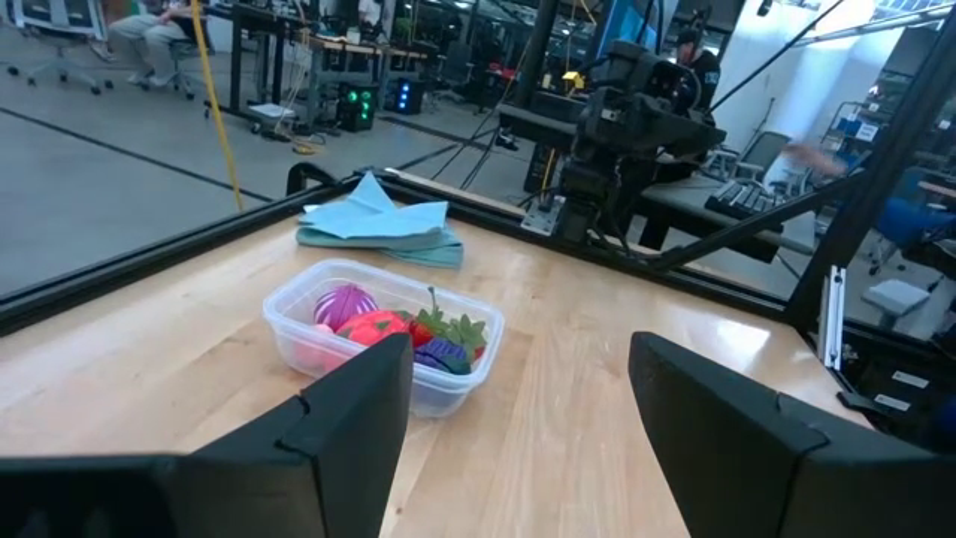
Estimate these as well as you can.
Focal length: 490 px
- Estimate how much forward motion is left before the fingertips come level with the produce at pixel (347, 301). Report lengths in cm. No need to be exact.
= 27
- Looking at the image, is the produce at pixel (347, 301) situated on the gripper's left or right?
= left
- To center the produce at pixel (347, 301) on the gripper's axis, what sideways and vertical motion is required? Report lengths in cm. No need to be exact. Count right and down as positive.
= (-12, 10)
